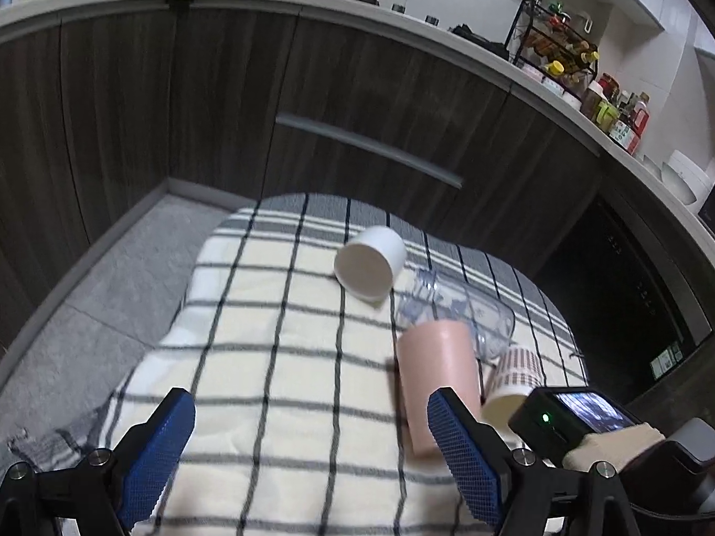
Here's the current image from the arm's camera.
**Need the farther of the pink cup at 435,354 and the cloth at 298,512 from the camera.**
The pink cup is farther.

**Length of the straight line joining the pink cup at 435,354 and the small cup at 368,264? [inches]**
Somewhere around 4.8 inches.

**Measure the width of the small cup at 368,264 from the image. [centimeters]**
Roughly 6.2 centimeters.

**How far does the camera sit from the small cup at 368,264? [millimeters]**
Estimated at 329 millimeters.

